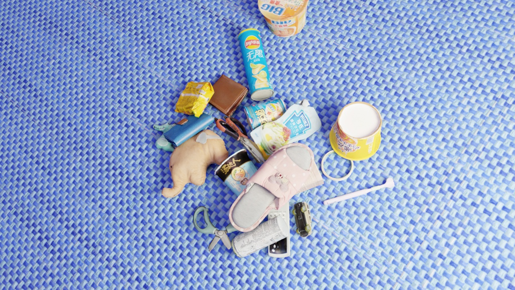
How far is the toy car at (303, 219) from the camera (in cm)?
96.9
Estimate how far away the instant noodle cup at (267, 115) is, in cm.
104.8
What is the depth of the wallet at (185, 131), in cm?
107.1
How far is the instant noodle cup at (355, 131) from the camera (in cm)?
97.0
